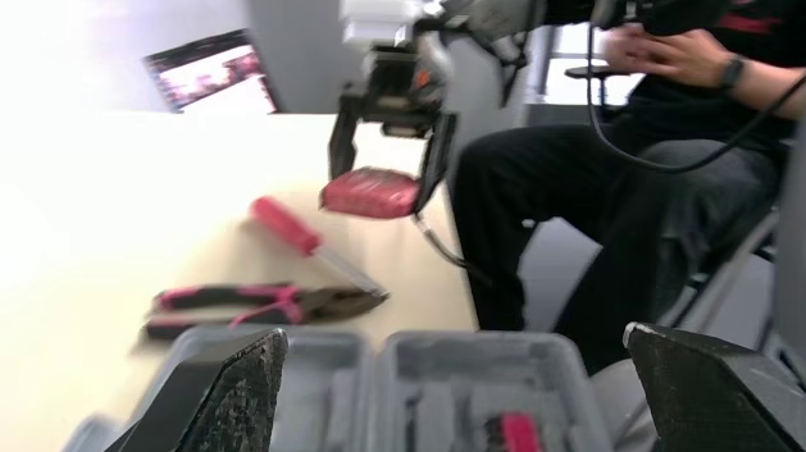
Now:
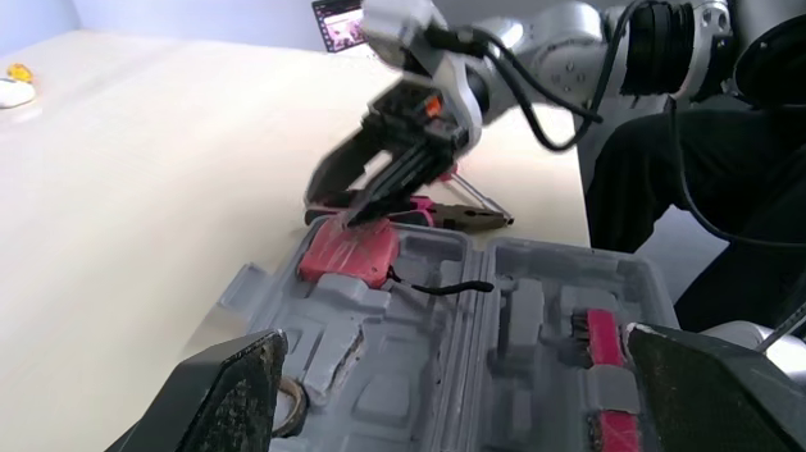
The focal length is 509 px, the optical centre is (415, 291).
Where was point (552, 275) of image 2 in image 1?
[461, 370]
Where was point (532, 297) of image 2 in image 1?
[439, 409]
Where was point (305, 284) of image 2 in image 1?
hidden
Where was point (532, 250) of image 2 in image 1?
[435, 342]
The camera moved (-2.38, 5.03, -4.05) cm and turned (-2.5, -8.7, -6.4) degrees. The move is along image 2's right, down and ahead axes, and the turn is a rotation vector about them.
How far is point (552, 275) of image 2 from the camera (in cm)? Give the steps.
In image 1: (461, 370)
Lens distortion: small
Corrected for the turn = (461, 370) rotated by (2.5, 8.7, 6.4) degrees = (532, 358)
Parallax in y = 358 - 275 = 83 px
Pixels from centre = 358 - 291 = 67 px
Depth = (focal length * move down - pixels from centre * move ahead) / parallax = (509 * 5.03 - 67 * (-4.05)) / 83 = (2560.27 - (-271.35)) / 83 = 2831.62 / 83 = 34.1 cm
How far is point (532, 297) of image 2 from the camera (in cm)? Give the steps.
In image 1: (439, 409)
Lens distortion: small
Corrected for the turn = (439, 409) rotated by (2.5, 8.7, 6.4) degrees = (505, 394)
Parallax in y = 394 - 297 = 97 px
Pixels from centre = 394 - 291 = 103 px
Depth = (focal length * move down - pixels from centre * move ahead) / parallax = (509 * 5.03 - 103 * (-4.05)) / 97 = (2560.27 - (-417.15)) / 97 = 2977.42 / 97 = 30.7 cm
